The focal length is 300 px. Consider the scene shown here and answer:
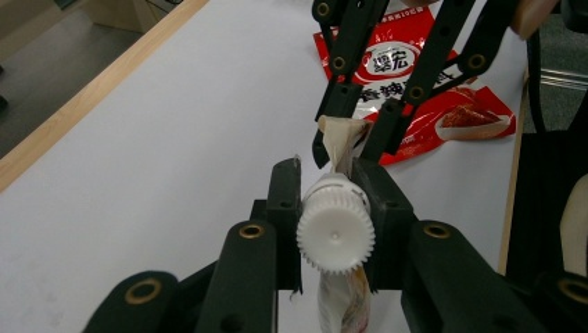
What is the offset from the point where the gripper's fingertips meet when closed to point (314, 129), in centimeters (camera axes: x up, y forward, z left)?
(4.7, 22.1, -1.3)

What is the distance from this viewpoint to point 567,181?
33.9cm

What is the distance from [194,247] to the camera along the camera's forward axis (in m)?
0.276

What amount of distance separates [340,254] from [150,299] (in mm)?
46

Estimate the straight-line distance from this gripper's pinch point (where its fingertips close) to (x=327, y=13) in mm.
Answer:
73

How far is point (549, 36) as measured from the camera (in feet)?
4.084

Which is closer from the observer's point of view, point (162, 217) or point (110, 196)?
point (162, 217)

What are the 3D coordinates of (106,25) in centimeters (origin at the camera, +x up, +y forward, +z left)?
(83.9, 178.0, 111.7)

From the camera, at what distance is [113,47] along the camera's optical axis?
164.2 centimetres

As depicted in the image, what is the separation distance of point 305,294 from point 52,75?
1929 mm

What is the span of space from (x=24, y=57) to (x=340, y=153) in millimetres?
2310

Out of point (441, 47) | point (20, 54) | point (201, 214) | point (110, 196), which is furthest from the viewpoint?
point (20, 54)

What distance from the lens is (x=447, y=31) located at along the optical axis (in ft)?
0.373

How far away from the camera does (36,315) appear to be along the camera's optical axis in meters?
0.261

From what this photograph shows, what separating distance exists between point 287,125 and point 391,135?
0.214 meters

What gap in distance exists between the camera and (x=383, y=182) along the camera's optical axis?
3.50 inches

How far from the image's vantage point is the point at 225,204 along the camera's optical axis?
297mm

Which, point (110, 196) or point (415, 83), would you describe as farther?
point (110, 196)

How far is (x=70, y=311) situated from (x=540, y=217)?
0.446m

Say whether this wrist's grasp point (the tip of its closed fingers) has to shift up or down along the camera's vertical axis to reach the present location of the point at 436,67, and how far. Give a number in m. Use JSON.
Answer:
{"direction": "up", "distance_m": 0.046}

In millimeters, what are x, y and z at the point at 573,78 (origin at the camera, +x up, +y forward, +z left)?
(325, 1110, -1043)

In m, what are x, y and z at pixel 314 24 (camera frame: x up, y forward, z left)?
(0.212, 0.448, -0.032)

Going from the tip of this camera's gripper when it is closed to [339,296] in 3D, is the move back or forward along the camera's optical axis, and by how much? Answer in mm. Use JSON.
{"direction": "back", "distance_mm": 20}

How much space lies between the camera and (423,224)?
73 mm

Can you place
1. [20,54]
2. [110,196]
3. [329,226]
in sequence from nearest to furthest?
[329,226] < [110,196] < [20,54]

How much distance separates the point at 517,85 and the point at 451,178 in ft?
0.495

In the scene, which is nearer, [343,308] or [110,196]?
[343,308]
